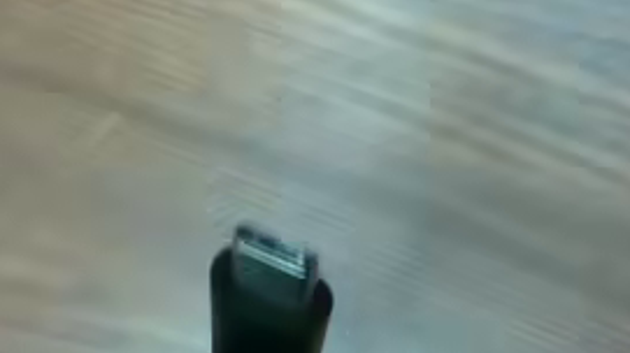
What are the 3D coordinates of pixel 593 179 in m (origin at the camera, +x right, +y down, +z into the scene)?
(0.107, 0.001, 0.298)

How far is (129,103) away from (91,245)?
70 millimetres

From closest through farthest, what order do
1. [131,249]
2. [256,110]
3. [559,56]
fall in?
[559,56] < [256,110] < [131,249]

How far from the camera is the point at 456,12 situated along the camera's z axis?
296mm

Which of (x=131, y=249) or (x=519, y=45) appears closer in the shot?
(x=519, y=45)

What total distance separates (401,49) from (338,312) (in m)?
0.11

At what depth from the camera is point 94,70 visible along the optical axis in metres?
0.33

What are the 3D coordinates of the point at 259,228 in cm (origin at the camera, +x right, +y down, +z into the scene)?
(-2.5, 2.2, 32.9)

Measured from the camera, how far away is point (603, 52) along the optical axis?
28.8 centimetres

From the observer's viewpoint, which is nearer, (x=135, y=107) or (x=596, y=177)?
(x=596, y=177)

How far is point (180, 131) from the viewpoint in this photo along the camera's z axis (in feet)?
1.08

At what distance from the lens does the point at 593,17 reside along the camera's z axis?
0.940 ft

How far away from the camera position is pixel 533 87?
29.5cm

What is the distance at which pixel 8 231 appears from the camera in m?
0.35

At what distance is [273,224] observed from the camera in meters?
0.33

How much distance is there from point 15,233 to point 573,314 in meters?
0.25

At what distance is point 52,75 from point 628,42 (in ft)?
0.79

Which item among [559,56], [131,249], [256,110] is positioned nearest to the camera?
[559,56]

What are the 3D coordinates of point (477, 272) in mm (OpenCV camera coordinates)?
(66, 39, 313)

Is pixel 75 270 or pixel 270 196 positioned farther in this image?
pixel 75 270

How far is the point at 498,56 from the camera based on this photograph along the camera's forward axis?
29.6 cm

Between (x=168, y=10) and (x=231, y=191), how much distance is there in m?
0.08
